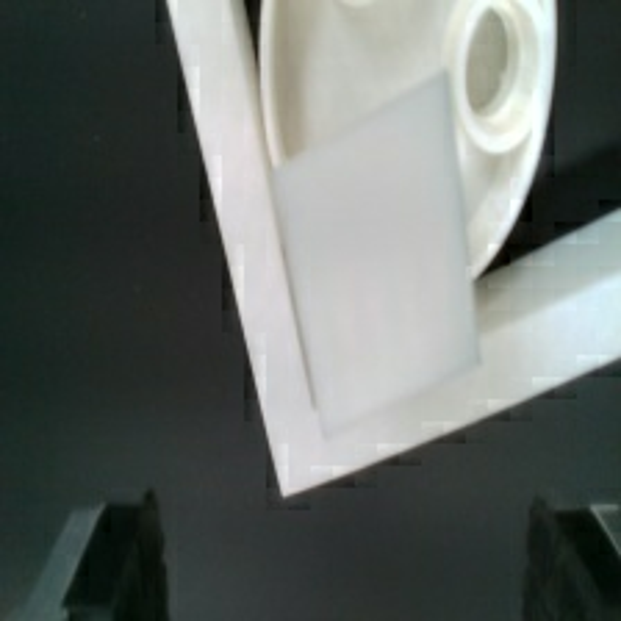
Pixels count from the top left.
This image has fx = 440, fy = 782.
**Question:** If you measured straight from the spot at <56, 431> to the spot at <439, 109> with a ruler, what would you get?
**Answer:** 20.6 centimeters

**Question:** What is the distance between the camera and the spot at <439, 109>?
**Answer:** 8.2 centimeters

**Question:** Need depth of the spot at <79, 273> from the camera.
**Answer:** 19.7 centimeters

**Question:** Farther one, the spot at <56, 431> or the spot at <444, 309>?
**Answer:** the spot at <56, 431>

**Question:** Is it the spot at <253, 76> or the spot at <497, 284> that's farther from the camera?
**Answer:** the spot at <497, 284>

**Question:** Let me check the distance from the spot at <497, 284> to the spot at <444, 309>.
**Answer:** 10.8 centimeters

